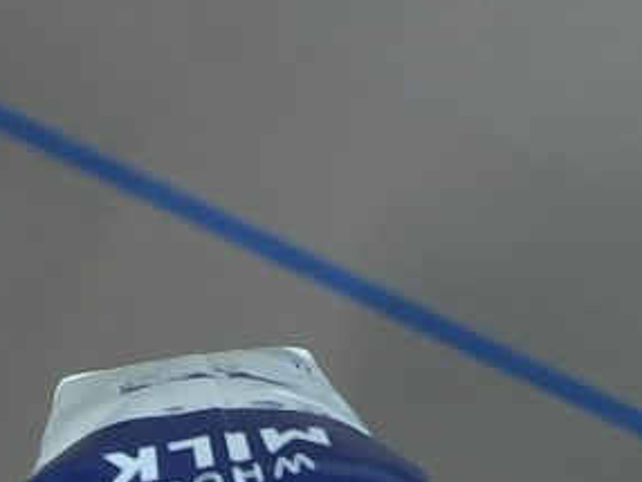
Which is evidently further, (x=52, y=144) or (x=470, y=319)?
(x=470, y=319)

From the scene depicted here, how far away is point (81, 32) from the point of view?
392 mm

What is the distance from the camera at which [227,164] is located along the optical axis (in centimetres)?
40.3

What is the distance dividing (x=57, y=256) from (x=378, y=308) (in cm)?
12.6

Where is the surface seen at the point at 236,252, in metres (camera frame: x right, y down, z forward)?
(-0.033, 0.004, 0.403)

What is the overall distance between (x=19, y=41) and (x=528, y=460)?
0.258 m

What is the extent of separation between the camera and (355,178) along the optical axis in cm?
41.4

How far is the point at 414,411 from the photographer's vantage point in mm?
418

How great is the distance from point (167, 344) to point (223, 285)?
3.1 cm

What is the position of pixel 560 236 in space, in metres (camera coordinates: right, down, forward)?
(0.094, -0.002, 0.432)

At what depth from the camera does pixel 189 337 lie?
399 mm

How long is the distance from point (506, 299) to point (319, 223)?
0.081 meters

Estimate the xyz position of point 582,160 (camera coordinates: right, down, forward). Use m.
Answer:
(0.104, -0.032, 0.434)

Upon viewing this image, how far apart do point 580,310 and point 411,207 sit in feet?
0.262

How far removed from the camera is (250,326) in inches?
15.91

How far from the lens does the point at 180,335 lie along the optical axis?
398 millimetres

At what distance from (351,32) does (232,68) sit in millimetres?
49

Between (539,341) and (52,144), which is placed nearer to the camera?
(52,144)

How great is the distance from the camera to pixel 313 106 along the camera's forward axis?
41.1cm

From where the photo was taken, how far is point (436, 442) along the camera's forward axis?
1.376 feet
